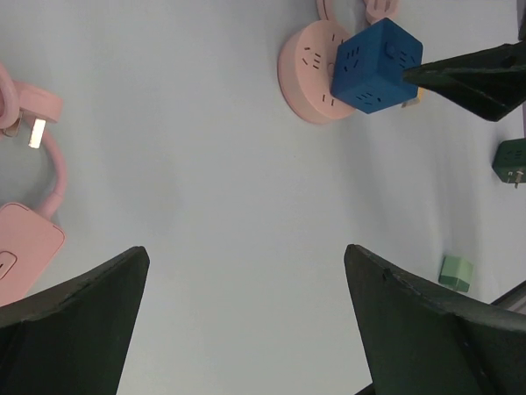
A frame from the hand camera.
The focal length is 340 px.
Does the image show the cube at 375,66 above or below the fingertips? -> above
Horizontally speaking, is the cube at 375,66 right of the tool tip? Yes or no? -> yes
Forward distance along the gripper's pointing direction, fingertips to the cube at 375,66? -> 8.4 in
